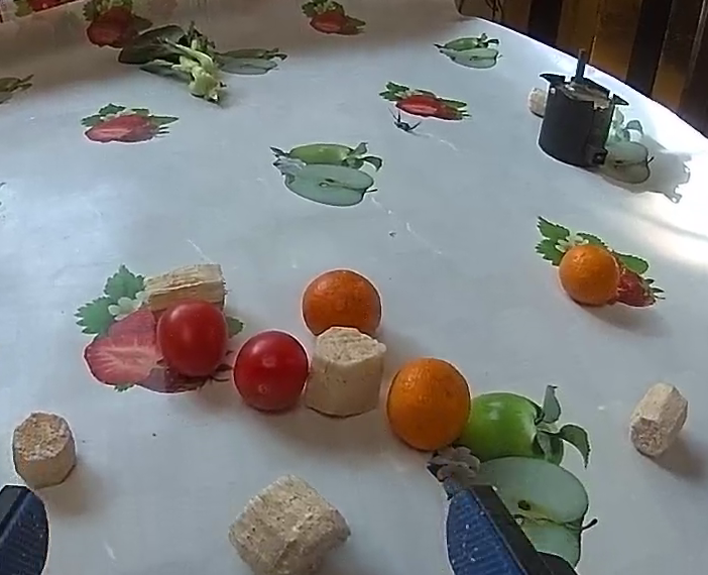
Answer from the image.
Question: What's the distance to the surface at (338, 181) from the camera position (meters)?
Answer: 0.416 meters.

Question: Estimate how far from the lens the surface at (637, 361) is. Report lengths in meters.
Answer: 0.305 meters.

Question: distance camera the surface at (661, 26)
Report lengths in meters.
Answer: 1.386 meters.

Question: Depth of the surface at (670, 276) from the viewer (meters)?
Answer: 0.372 meters.

Question: distance the surface at (670, 276) and the surface at (637, 361)
Report lengths in meters.
Answer: 0.100 meters.

Question: how far past the surface at (80, 305) is the surface at (389, 137), depth-wise
Report lengths in meters.
Answer: 0.192 meters.

Question: What's the range from the camera to the surface at (109, 124) (meters)?
Answer: 0.465 meters.

Question: Calculate the distance from the surface at (661, 26) to the surface at (80, 305). Report lengths in meters.
Answer: 1.612 meters.

